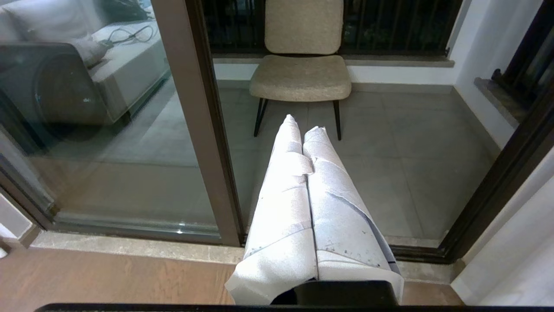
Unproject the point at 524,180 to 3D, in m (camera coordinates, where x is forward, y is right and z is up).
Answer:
(0.735, 0.663, -0.044)

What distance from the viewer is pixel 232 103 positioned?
2.189 m

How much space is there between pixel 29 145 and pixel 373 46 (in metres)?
2.151

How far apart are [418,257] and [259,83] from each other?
123.9cm

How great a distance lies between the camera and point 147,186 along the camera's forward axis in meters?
1.098

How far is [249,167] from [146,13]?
1168 mm

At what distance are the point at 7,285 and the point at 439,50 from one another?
2.876 meters

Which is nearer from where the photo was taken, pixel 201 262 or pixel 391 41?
pixel 201 262

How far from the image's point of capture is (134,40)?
681 mm

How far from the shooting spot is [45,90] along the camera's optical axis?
2.747ft

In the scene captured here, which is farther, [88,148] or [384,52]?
[384,52]

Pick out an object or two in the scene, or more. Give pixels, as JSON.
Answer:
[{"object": "door glass", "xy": [355, 164]}]

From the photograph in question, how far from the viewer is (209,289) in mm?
1139

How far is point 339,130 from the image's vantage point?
72.93 inches

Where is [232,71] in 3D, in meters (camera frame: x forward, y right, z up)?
(2.315, -0.371, 0.763)

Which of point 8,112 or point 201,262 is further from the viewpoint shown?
point 201,262

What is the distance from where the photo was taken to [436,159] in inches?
67.04

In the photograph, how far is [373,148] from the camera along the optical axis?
5.884ft
